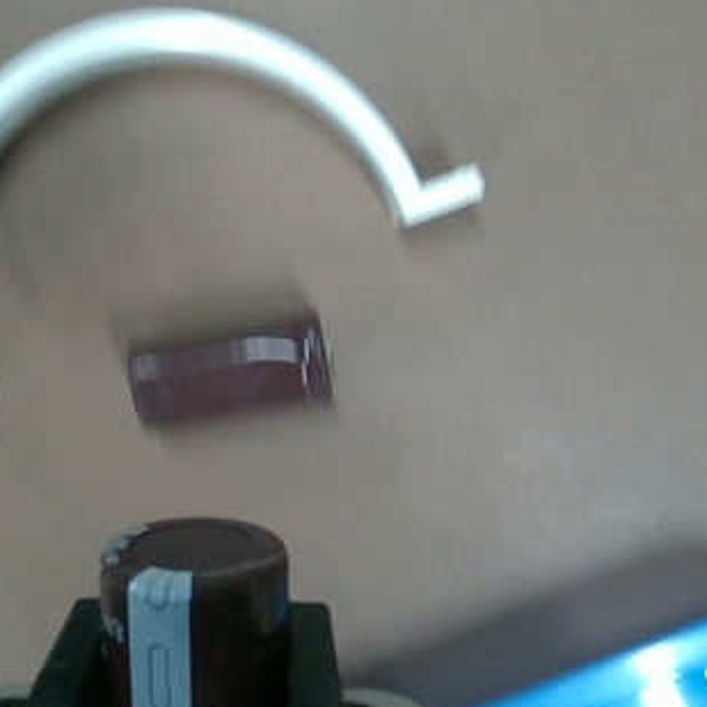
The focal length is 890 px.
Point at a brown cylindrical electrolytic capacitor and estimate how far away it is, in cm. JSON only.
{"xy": [193, 589], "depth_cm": 12.8}
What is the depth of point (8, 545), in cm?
31.5
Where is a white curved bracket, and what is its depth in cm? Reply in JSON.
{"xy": [92, 51], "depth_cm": 26.4}
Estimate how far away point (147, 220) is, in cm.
29.4
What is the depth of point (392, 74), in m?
0.282
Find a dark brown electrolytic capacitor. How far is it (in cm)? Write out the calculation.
Pixel: (275, 362)
Edges: (134, 393), (327, 356)
Apparent size = √((327 − 134)² + (393 − 356)²) = 197 px
Actual size ≈ 6.1 cm
Depth = focal length × actual size / apparent size = 890 × 6.1 / 197 = 27.6 cm
